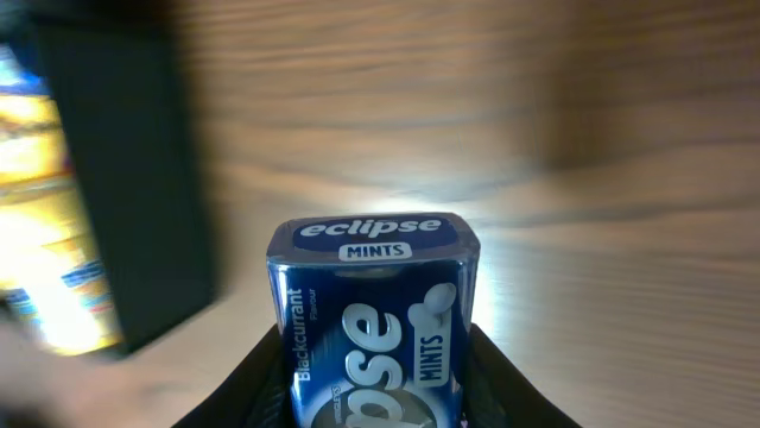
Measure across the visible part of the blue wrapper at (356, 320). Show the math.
Actual size ≈ 3.6 cm
Edges: (278, 320), (469, 320)
Size in pixels = 469 − 278 = 191 px
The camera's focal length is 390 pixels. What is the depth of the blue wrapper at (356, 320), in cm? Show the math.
Depth = focal length × actual size ÷ size in pixels = 390 × 3.6 ÷ 191 = 7.4 cm
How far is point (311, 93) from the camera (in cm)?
19.9
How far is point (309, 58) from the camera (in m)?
0.194
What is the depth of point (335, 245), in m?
0.073
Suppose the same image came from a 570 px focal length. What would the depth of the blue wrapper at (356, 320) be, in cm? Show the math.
Depth = focal length × actual size ÷ size in pixels = 570 × 3.6 ÷ 191 = 10.7 cm
